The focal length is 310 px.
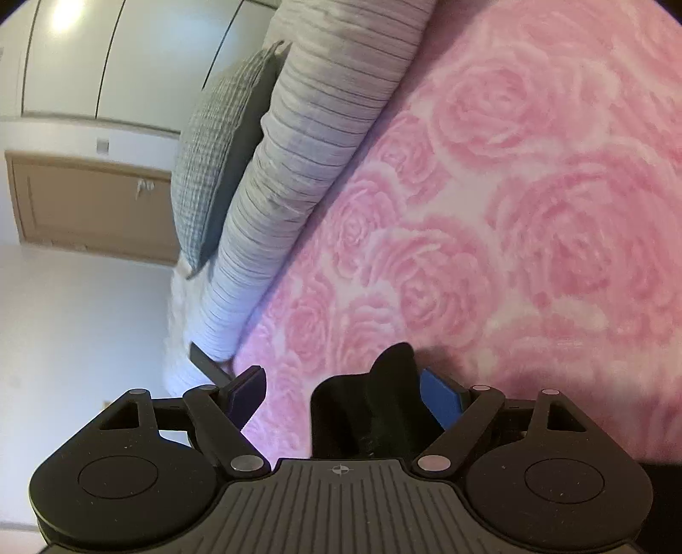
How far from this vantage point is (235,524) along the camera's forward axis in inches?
1.56

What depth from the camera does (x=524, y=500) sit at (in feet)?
0.134

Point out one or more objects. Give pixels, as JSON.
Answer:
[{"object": "duvet", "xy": [298, 162]}, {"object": "wooden panel", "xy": [85, 204]}, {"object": "garment", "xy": [375, 409]}]

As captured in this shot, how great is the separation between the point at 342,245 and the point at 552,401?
28.0cm

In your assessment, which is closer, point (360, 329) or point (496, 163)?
point (496, 163)

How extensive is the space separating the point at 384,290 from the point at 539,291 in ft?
0.460

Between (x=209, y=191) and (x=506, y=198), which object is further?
(x=209, y=191)

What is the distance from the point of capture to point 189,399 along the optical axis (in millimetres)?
82

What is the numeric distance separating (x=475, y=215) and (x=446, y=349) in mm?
95

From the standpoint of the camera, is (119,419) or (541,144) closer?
(119,419)

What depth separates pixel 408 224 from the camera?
0.256m

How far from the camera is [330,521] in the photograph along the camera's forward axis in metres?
0.042

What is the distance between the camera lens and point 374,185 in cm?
29.9

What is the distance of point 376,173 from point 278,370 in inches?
11.76

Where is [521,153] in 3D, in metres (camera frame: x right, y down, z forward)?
(0.123, -0.092, 0.166)

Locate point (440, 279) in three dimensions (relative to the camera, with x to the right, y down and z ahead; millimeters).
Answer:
(78, -11, 223)

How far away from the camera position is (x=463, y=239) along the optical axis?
0.206 m

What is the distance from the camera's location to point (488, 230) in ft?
0.622
